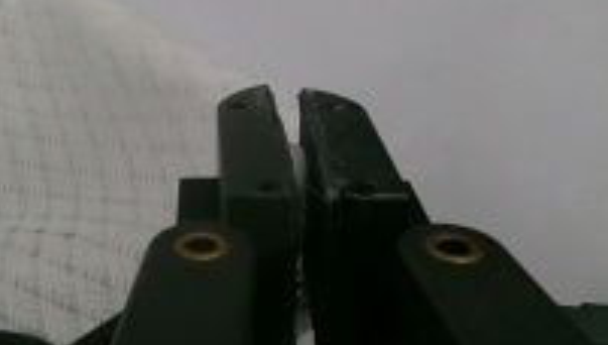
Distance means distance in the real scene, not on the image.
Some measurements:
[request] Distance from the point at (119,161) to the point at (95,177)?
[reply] 0.3 inches
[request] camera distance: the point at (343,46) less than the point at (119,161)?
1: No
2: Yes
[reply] 1
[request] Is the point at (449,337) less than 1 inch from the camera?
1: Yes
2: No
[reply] 2
